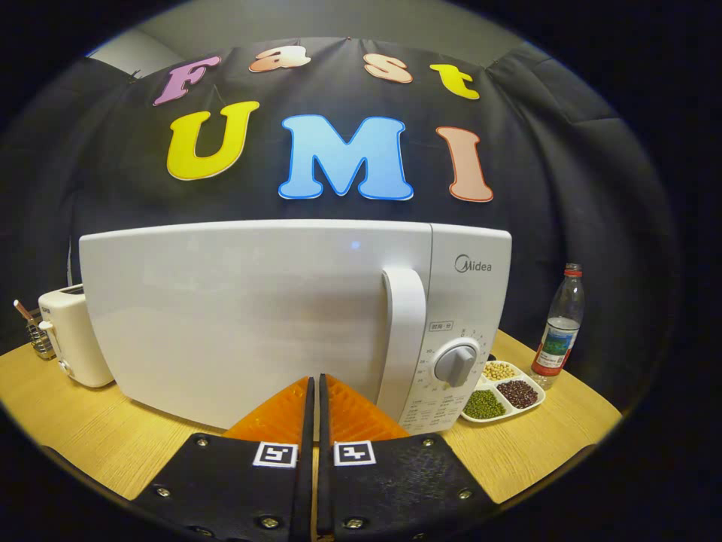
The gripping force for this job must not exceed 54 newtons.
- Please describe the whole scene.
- A white Midea microwave stands on a light wooden table, with a white toaster to its left and a divided dish of beans and a plastic bottle to its right. Behind it, a black cloth carries colourful letters spelling "Fast UMI". A black gripper with orange fingers is visible at the bottom of the view.
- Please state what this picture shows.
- The picture shows a gripper in front of a white microwave on a wooden table, with colourful letters on a black backdrop behind it.
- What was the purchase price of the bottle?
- The photo does not show what the bottle cost.
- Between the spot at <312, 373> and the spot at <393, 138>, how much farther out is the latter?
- That's about 43.9 cm.
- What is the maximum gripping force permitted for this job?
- 54 newtons.
